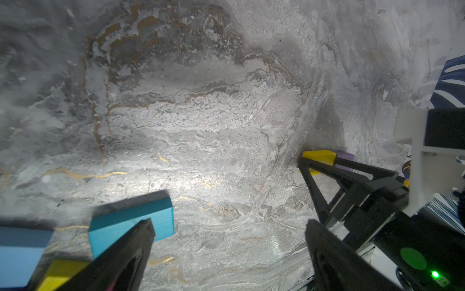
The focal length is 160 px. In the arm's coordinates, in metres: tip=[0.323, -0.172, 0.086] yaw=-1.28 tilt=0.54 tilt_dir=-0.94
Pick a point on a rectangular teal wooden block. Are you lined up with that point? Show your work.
Rectangular teal wooden block: pixel (110, 225)
Going straight down, the gripper lands at: (190, 172)
Error right in the image ≈ -0.067 m
Error up in the image ≈ -0.018 m
Image right, in the arm's axes = (cos(yaw), sin(yaw)) = (cos(-1.28), sin(-1.28)) = (0.287, -0.958)
Image up, in the arm's axes = (-sin(yaw), cos(yaw)) = (0.958, 0.287)
Move = error right × image right + error up × image up = -0.067 × (0.287, -0.958) + (-0.018) × (0.958, 0.287) = (-0.036, 0.059) m
Target = tip + move = (0.323, -0.172) + (-0.036, 0.059) = (0.287, -0.113) m
Length of the move = √((-0.036)² + 0.059²) = 0.069 m
Lined up (within 0.02 m)? 0.069 ≥ 0.02, so no
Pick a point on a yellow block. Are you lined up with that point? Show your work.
Yellow block: pixel (63, 269)
Going straight down, the gripper lands at: (190, 172)
Error right in the image ≈ -0.100 m
Error up in the image ≈ -0.045 m
Image right, in the arm's axes = (cos(yaw), sin(yaw)) = (cos(-1.28), sin(-1.28)) = (0.287, -0.958)
Image up, in the arm's axes = (-sin(yaw), cos(yaw)) = (0.958, 0.287)
Move = error right × image right + error up × image up = -0.100 × (0.287, -0.958) + (-0.045) × (0.958, 0.287) = (-0.072, 0.083) m
Target = tip + move = (0.323, -0.172) + (-0.072, 0.083) = (0.251, -0.089) m
Length of the move = √((-0.072)² + 0.083²) = 0.110 m
Lined up (within 0.02 m)? 0.110 ≥ 0.02, so no
